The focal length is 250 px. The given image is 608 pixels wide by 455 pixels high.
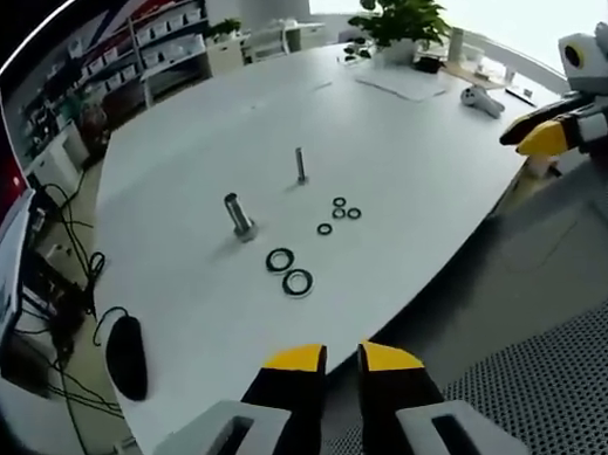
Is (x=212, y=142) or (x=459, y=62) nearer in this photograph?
(x=212, y=142)

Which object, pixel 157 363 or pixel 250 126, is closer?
pixel 157 363

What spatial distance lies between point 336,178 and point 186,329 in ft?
0.993

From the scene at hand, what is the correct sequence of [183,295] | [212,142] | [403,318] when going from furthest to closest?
[212,142] → [183,295] → [403,318]

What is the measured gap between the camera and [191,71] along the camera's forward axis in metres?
4.042

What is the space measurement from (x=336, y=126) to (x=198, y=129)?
0.366 m

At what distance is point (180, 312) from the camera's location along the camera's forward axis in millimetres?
271

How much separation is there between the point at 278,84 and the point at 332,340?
0.761 metres

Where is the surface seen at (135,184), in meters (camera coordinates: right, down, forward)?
(-0.397, -0.101, 0.473)

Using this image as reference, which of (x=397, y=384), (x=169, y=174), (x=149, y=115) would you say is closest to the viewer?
(x=397, y=384)

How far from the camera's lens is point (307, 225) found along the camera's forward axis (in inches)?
12.93

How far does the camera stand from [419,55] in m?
0.827

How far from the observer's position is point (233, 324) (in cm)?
25.6

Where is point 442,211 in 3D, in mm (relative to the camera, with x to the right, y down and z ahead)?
(196, -25, 314)

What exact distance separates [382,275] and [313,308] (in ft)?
0.285

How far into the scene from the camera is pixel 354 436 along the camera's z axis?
0.168 m

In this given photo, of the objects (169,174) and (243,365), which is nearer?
(243,365)

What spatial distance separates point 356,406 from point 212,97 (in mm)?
911

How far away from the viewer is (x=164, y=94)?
3.904 meters

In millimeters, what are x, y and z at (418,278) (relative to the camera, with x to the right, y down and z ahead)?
(131, 59, 258)

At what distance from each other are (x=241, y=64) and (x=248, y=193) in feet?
10.727

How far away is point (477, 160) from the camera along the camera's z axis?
1.239 feet

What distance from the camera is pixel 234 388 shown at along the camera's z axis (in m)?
0.210
